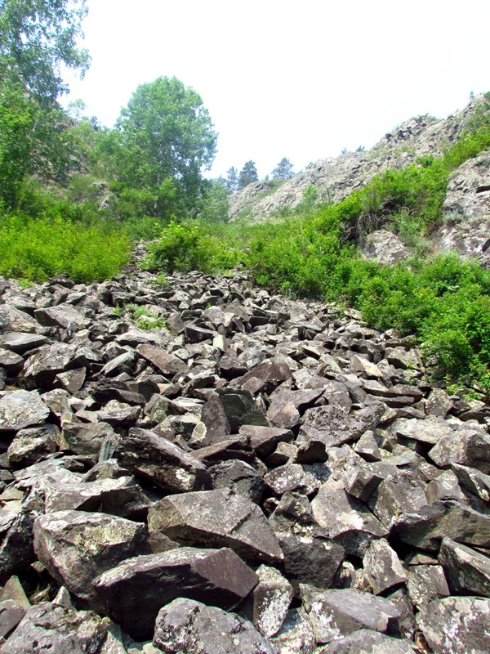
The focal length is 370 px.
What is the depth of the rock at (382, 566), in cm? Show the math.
Edges: (371, 540), (397, 586)
Actual span ≈ 27.9 cm
Span in pixels = √((397 − 371)² + (586 − 540)²) = 53 px
Depth = focal length × actual span ÷ span in pixels = 370 × 27.9 ÷ 53 = 194.8 cm
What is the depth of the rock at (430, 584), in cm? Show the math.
Edges: (418, 564), (418, 609)
Actual span ≈ 23.2 cm
Span in pixels = 609 − 564 = 45 px
Depth = focal length × actual span ÷ span in pixels = 370 × 23.2 ÷ 45 = 190.8 cm
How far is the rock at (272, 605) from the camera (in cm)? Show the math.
Edges: (277, 569), (266, 636)
Actual span ≈ 30.5 cm
Span in pixels = √((277 − 266)² + (636 − 569)²) = 68 px
Depth = focal length × actual span ÷ span in pixels = 370 × 30.5 ÷ 68 = 166.0 cm
